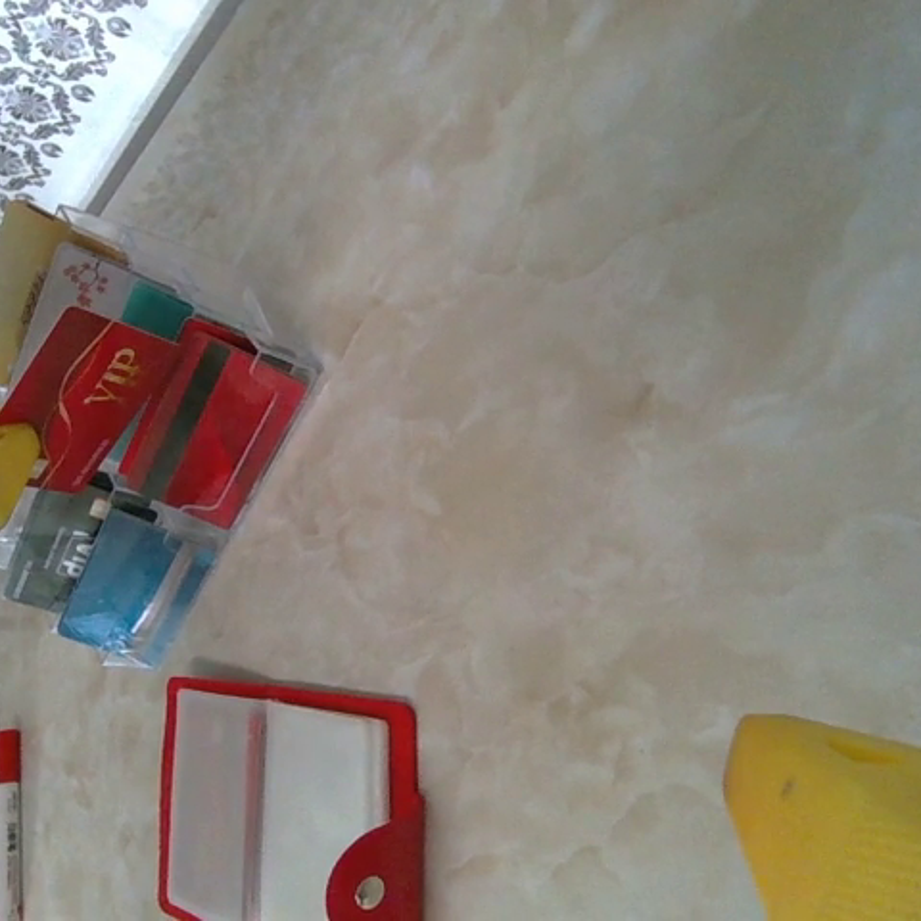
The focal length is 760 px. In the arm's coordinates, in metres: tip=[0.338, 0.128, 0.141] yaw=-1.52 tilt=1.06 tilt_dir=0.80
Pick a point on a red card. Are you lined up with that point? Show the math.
Red card: pixel (94, 394)
Where the gripper would land, going straight down: (791, 705)
Gap right in the image ≈ -0.206 m
Gap up in the image ≈ 0.114 m
Image right, in the arm's axes = (cos(yaw), sin(yaw)) = (cos(-1.52), sin(-1.52)) = (0.051, -0.999)
Image up, in the arm's axes = (-sin(yaw), cos(yaw)) = (0.999, 0.051)
Move = gap right × image right + gap up × image up = -0.206 × (0.051, -0.999) + 0.114 × (0.999, 0.051) = (0.103, 0.212) m
Target = tip + move = (0.338, 0.128) + (0.103, 0.212) = (0.441, 0.340) m
Length of the move = √(0.103² + 0.212²) = 0.236 m
Lined up (within 0.02 m)? 0.236 ≥ 0.02, so no
